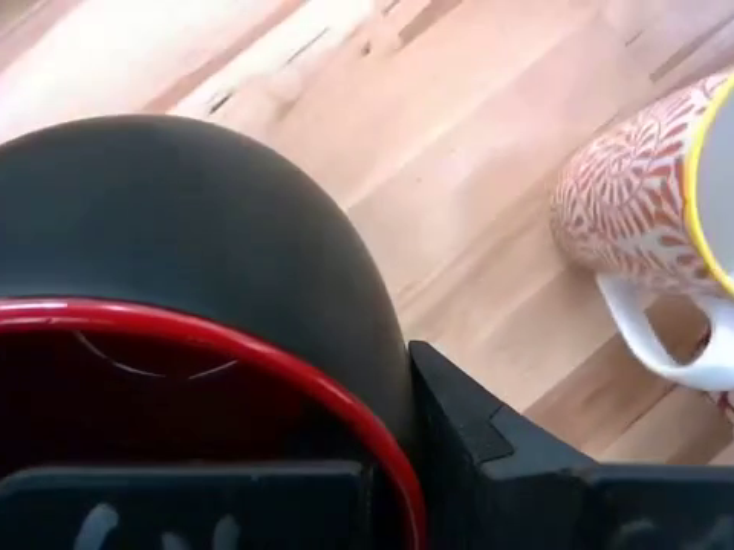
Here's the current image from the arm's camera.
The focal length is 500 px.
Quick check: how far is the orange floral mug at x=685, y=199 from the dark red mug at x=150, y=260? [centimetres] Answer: ~15.1 cm.
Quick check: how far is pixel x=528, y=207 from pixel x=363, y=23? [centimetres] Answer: ~11.8 cm.
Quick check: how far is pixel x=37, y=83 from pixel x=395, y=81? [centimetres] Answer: ~16.3 cm.
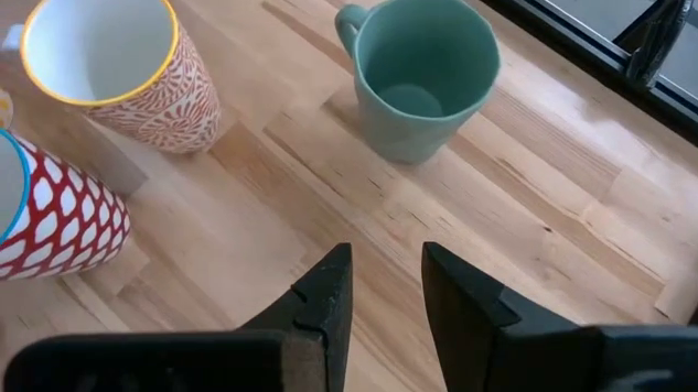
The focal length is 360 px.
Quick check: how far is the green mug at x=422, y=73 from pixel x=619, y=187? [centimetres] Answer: ~18.9 cm.
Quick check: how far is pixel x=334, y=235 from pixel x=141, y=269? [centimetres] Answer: ~14.9 cm.
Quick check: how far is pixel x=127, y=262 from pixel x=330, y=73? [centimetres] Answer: ~22.4 cm.
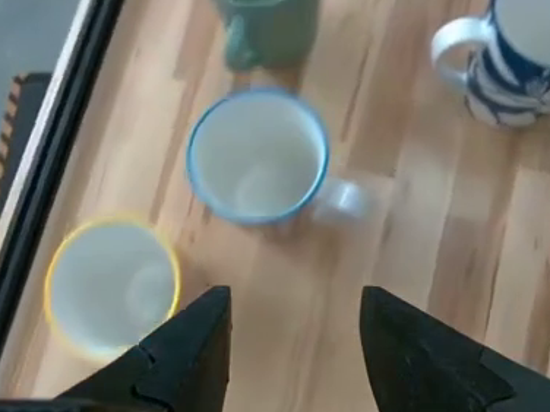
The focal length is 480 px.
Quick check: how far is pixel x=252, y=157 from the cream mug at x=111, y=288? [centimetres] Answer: ~12.1 cm.
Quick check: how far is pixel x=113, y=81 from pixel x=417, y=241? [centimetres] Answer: ~29.6 cm.
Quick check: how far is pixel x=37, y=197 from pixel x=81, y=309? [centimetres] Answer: ~16.0 cm.
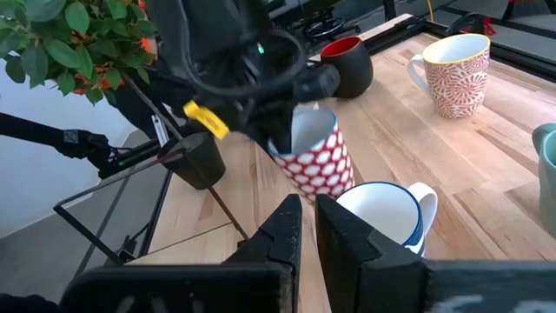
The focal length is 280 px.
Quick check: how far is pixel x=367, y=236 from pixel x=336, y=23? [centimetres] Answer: ~364.5 cm.
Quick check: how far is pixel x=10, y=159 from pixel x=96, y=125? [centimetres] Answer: ~66.3 cm.
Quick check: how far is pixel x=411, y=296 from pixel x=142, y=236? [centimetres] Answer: ~58.1 cm.
